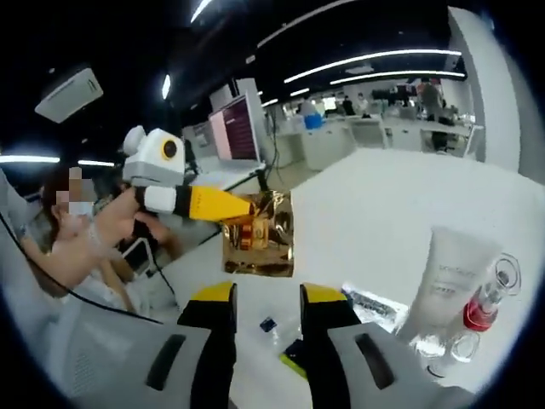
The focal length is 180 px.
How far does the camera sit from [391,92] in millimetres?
3435

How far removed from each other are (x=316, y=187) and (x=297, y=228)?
0.250 meters

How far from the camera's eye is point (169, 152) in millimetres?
190

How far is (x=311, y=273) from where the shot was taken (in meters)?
0.313

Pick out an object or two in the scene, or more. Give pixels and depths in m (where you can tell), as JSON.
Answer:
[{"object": "upright white tube", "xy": [449, 281]}, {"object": "gold foil sachet", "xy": [261, 247], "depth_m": 0.134}, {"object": "white table", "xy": [375, 192], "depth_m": 0.500}, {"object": "monitor", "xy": [234, 129], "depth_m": 0.606}, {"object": "dark flat packet", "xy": [369, 300], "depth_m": 0.217}]

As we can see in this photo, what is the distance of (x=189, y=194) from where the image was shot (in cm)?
14.0

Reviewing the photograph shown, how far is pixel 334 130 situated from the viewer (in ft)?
7.625

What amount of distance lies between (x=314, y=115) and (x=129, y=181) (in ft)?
10.201

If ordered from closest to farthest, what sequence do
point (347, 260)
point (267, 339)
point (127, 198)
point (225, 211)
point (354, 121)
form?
point (225, 211), point (127, 198), point (267, 339), point (347, 260), point (354, 121)

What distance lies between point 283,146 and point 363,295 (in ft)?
12.085

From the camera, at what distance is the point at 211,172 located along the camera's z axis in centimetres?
74.9

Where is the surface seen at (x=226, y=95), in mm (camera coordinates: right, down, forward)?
(-1153, -2911, 4024)

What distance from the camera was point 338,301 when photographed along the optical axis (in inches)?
3.09

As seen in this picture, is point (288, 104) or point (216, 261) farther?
point (288, 104)

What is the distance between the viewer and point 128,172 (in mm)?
164

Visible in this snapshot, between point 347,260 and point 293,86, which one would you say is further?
point 293,86

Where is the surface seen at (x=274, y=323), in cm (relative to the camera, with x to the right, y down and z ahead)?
(0.7, 18.1, 23.6)
